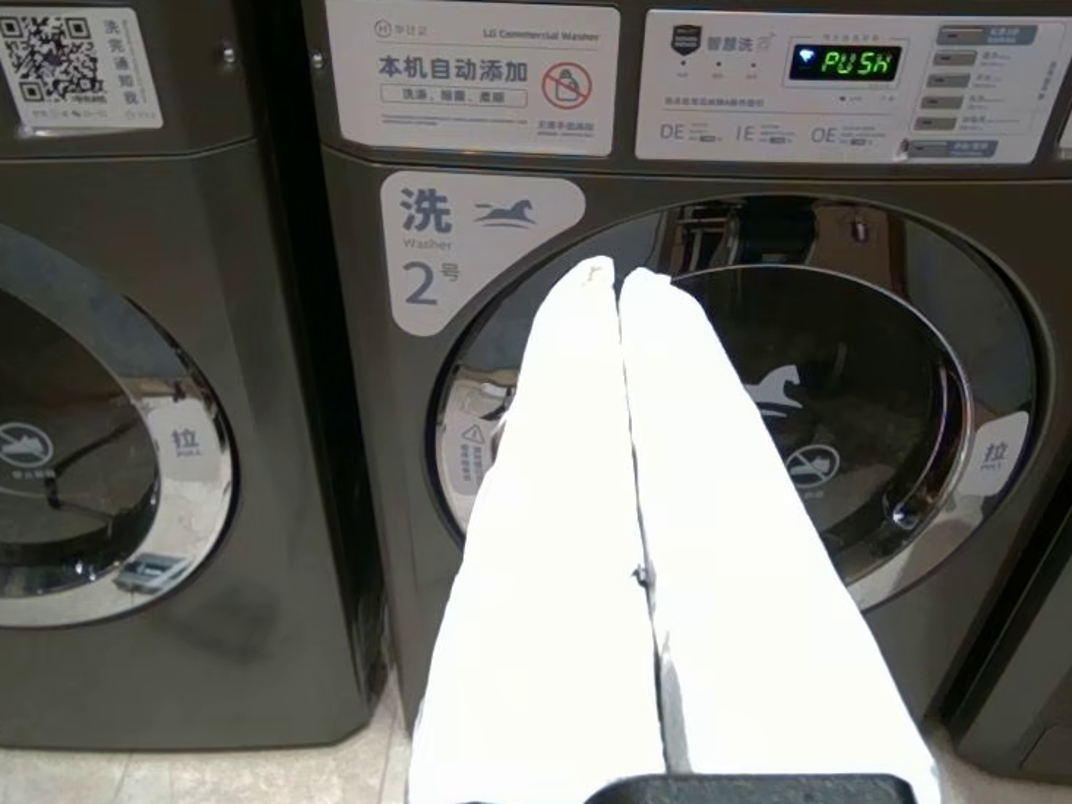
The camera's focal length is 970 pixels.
Jaw opening for the white printed label seen at (465, 76)?
A. 0.4 in B. 0.9 in C. 3.9 in D. 1.8 in

C

Compute the real length of the white printed label seen at (465, 76).
A. 10.6 in B. 5.2 in C. 15.0 in D. 7.4 in

D

